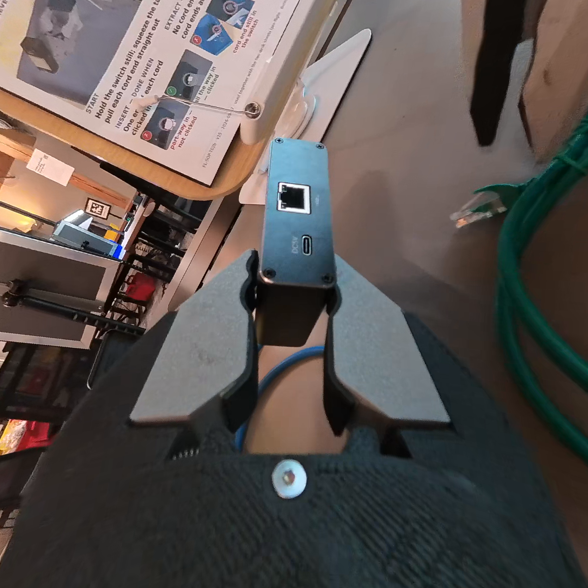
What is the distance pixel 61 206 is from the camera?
463.1 centimetres

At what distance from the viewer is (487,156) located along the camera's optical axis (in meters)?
0.155

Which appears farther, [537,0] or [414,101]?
[414,101]

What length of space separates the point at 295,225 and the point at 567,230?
0.114 metres

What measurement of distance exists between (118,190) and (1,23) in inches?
189.46

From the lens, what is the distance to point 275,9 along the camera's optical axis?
218 mm

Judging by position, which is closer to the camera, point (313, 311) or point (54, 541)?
point (54, 541)

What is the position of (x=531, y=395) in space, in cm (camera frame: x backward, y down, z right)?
(-10.7, 3.6, 8.7)

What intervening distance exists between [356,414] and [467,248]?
12.0cm

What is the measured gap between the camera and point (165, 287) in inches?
140.80

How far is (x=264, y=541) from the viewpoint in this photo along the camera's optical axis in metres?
0.045

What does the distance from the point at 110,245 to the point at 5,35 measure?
5.593 feet

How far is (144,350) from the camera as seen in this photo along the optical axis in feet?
0.264

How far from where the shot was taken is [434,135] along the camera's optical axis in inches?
7.42

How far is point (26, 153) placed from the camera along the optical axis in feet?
11.701

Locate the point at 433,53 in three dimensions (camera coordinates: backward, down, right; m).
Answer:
(-0.217, -0.194, 0.111)

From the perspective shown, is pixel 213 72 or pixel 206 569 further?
pixel 213 72

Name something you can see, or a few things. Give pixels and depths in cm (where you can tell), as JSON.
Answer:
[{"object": "clipboard stand", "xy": [137, 34], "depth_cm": 21.3}, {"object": "black switch", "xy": [296, 220], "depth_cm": 11.0}, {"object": "green cord", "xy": [511, 263]}, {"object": "wooden post", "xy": [576, 34], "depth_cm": 8.0}]
